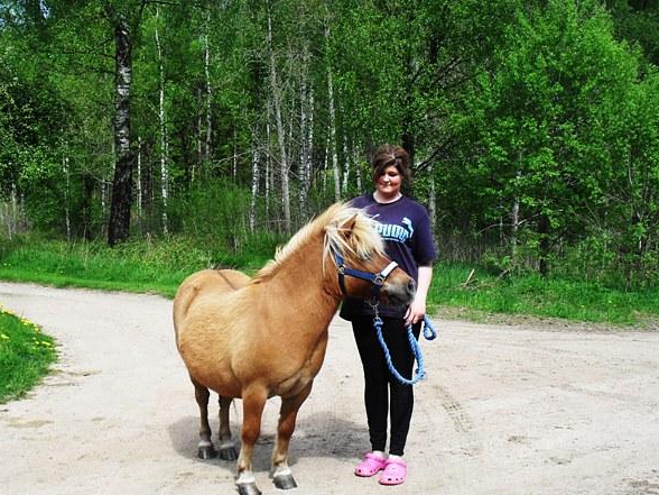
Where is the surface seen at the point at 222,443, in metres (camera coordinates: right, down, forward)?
(-0.83, 1.53, 5.38)

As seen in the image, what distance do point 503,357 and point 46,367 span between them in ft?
18.9

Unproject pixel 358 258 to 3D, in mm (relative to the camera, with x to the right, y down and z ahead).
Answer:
(179, 71, 4351)

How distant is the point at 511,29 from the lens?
1869cm

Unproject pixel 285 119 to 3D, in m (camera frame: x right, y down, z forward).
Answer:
(-1.82, -5.24, 28.77)

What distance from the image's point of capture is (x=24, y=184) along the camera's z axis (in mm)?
21827

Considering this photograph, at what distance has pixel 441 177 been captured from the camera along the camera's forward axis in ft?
73.2

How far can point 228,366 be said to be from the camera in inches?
186

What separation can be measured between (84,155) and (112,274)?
1097 centimetres

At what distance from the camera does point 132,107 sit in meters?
31.0

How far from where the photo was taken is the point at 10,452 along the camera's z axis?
209 inches

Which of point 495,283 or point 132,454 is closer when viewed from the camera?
point 132,454

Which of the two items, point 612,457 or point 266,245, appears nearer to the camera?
point 612,457

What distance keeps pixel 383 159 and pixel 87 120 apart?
81.1 feet

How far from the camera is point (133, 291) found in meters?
15.7

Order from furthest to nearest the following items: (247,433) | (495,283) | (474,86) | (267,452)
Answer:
(474,86), (495,283), (267,452), (247,433)

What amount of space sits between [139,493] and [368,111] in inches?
622

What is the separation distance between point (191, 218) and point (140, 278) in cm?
607

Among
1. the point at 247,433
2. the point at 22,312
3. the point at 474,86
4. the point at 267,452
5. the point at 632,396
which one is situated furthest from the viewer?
the point at 474,86

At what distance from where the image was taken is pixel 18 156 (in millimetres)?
20568

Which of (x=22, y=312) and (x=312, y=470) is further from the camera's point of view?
(x=22, y=312)

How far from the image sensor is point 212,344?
485cm

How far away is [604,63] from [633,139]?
2364mm
